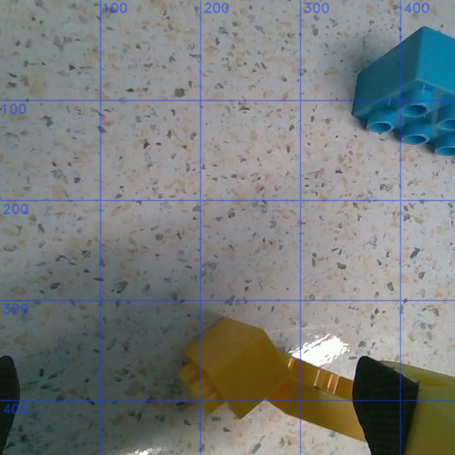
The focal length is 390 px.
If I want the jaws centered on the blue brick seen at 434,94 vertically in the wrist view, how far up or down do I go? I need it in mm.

On the wrist cam picture, the blue brick seen at 434,94 is away from where the fingers aim, vertically, by 57 mm up.

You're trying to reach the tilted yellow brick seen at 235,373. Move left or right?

To reach the tilted yellow brick seen at 235,373, the hand has to go right.

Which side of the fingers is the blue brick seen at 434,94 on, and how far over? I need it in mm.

Measured left/right from the fingertips, the blue brick seen at 434,94 sits 82 mm right.

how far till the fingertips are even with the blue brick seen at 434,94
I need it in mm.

Counting only the direction the gripper points, the blue brick seen at 434,94 is ahead of the jaw tips by 69 mm.

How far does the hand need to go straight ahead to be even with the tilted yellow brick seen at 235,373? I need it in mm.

The tilted yellow brick seen at 235,373 lies ahead of the gripper tips, along the gripper axis, by 6 mm.

